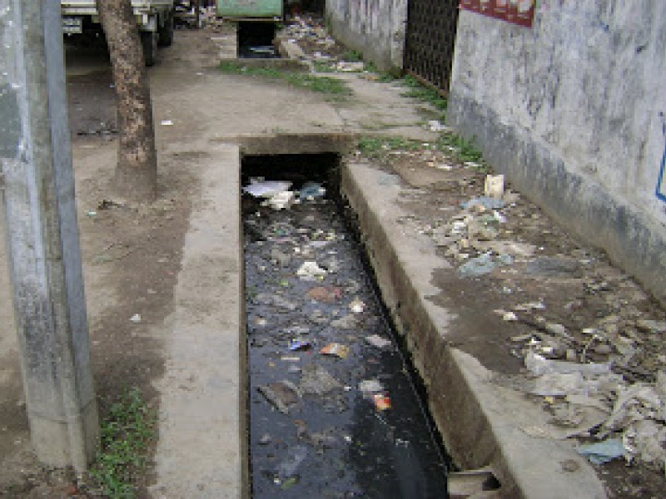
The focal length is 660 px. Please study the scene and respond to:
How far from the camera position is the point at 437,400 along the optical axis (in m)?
3.37

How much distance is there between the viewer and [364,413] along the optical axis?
3.51 m

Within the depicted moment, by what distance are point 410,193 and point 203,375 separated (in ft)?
9.52

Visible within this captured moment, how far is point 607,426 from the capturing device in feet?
8.61

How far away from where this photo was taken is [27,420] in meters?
2.48

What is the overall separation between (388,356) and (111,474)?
2.14 meters

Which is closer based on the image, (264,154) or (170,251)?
(170,251)

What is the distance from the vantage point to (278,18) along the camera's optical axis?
12450mm

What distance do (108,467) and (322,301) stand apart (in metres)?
2.46

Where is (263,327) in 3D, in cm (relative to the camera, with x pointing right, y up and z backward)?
(-44, -50, -420)

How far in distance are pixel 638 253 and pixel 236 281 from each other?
2.29m

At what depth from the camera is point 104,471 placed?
2233 millimetres

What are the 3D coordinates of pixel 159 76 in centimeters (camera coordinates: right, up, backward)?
(-233, 232, -885)

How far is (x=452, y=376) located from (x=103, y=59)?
345 inches

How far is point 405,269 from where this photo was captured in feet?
13.3

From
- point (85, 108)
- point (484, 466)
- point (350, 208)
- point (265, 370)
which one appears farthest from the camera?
point (85, 108)

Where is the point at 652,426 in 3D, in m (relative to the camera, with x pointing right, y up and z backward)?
(1.24, -0.69, -2.59)

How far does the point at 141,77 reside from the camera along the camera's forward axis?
448 centimetres

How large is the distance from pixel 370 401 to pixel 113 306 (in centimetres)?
145

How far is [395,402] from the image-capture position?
3643 mm

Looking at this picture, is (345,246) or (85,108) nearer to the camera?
(345,246)

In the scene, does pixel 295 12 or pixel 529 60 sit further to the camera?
pixel 295 12

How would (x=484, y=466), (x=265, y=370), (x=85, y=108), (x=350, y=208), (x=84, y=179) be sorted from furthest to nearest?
(x=85, y=108) > (x=350, y=208) > (x=84, y=179) > (x=265, y=370) > (x=484, y=466)
